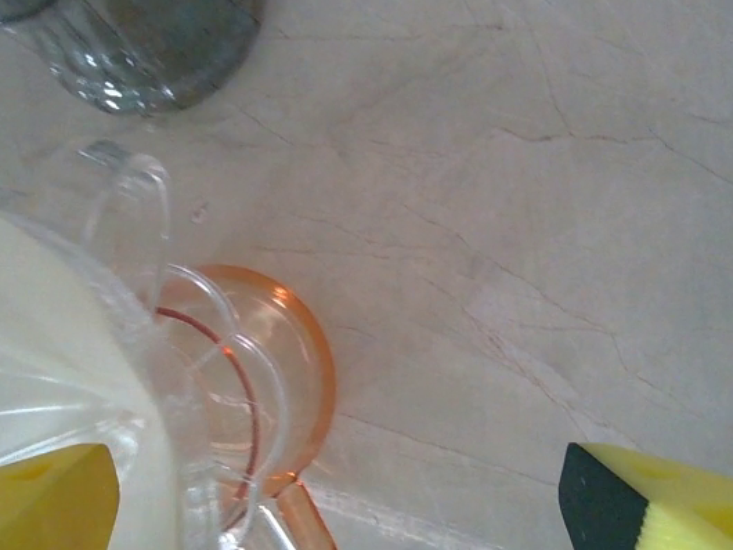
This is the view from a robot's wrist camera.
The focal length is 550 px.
[request] Are the camera and the spot at pixel (371, 141) less than 16 cm apart?
[A] No
[B] Yes
[reply] A
[request] Now find how far the spot at pixel (606, 387) is from the spot at pixel (371, 141).
[A] 24.5 cm
[B] 14.8 cm
[C] 67.1 cm
[D] 40.5 cm
[reply] B
[request] Under 10 cm from the camera, the spot at pixel (387, 239)?
[A] Yes
[B] No
[reply] B
[request] How far back from the lens is the spot at pixel (513, 119)?
[A] 6.7 cm
[B] 46.1 cm
[C] 12.7 cm
[D] 24.2 cm
[reply] D
[request] Estimate the distance from the camera to the spot at pixel (484, 469).
[A] 24.0 cm
[B] 13.2 cm
[reply] A
[request] Say the depth of the spot at pixel (220, 47).
[A] 22.2 cm
[B] 48.5 cm
[C] 10.2 cm
[reply] A
